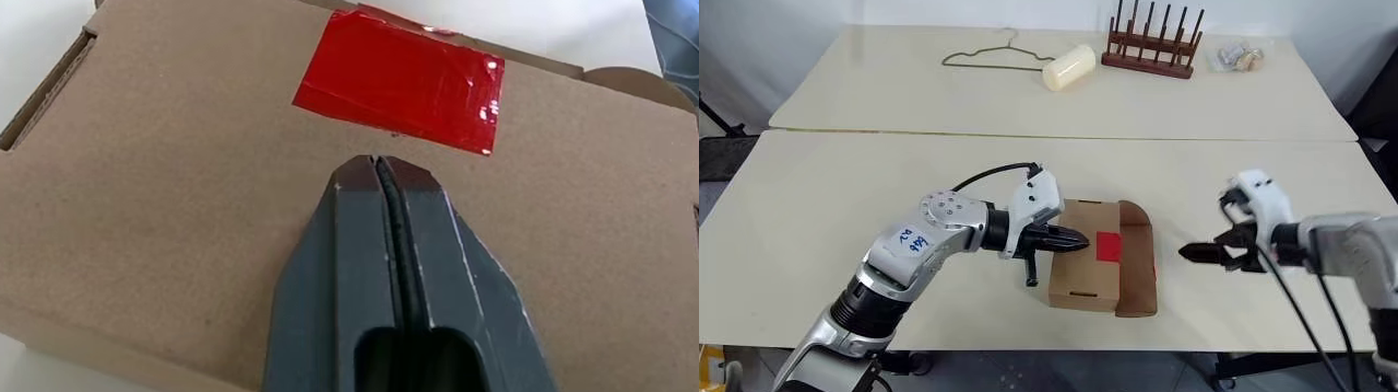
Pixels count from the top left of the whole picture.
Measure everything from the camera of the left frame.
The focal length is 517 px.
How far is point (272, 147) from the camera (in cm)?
10.7
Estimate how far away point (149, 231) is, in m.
0.093
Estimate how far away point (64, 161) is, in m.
0.100
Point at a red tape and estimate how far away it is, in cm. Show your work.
Pixel: (400, 78)
Endpoints: (315, 54), (499, 100)
Apparent span = √((499 - 315)² + (100 - 54)²) = 190 px
Actual span ≈ 4.5 cm
Distance = focal length × actual span / apparent span = 517 × 4.5 / 190 = 12.2 cm
